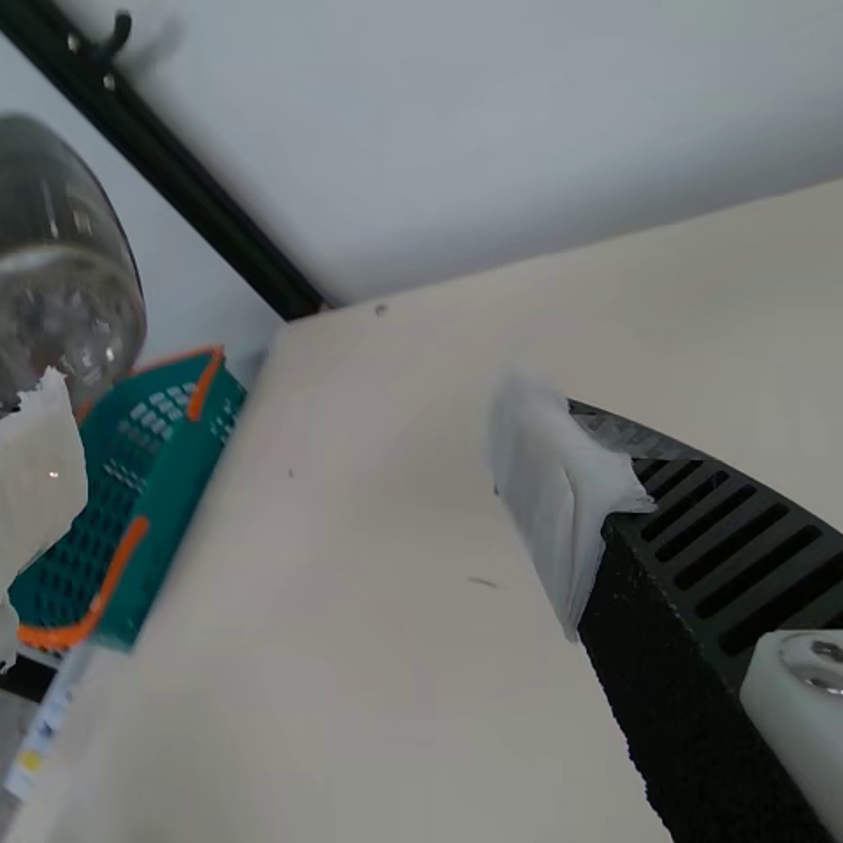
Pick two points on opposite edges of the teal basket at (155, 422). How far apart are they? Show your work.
Real size ≈ 38.7 cm
Edges: (54, 649), (190, 353)
Size in the image = √((190 − 54)² + (649 − 353)²) = 326 px
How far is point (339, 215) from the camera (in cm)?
74.0
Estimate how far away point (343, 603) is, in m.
0.551
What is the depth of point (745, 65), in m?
0.480
